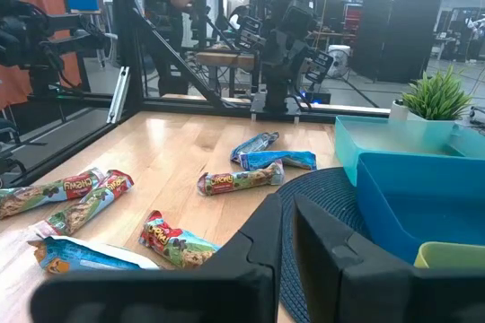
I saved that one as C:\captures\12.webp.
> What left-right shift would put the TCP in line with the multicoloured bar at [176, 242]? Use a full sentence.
The lateral move that lines the hand up with the multicoloured bar at [176, 242] is 3.9 inches to the left.
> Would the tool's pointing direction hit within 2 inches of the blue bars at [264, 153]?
No
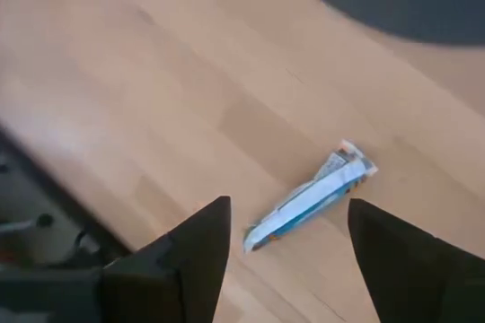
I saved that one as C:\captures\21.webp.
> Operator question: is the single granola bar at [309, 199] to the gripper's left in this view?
No
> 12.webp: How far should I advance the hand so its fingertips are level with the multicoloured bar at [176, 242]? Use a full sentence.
Ignoring sideways offset, the multicoloured bar at [176, 242] is ahead of the fingertips along the gripper's pointing direction by 5.9 inches.
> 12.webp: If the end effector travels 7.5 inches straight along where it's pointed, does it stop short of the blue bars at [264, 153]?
Yes
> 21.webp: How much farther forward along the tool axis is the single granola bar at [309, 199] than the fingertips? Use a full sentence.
The single granola bar at [309, 199] lies ahead of the gripper tips, along the gripper axis, by 5.0 inches.
